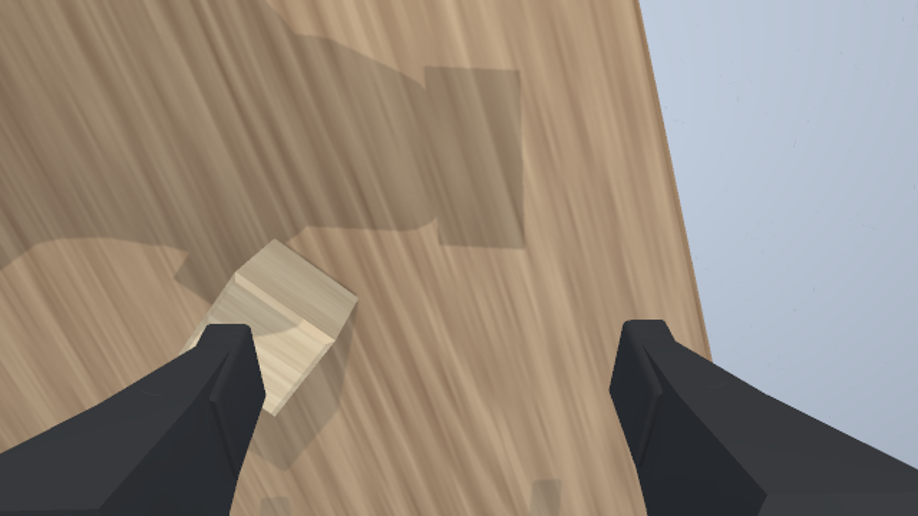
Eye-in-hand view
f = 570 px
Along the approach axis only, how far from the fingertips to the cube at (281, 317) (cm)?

Projected onto the approach axis, the distance from the fingertips to the cube at (281, 317) comes to 3.0 centimeters.

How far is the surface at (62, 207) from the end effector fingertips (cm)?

The surface at (62, 207) sits 12.7 centimeters from the gripper's fingertips.

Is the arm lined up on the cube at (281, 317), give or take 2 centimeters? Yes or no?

No.

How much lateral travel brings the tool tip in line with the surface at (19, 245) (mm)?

For the fingers to line up with the surface at (19, 245), the hand should shift 123 millimeters to the left.

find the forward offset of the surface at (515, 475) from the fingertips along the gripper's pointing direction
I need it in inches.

Looking down the gripper's axis, the fingertips are behind the surface at (515, 475) by 1.5 inches.

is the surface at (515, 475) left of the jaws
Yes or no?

No.

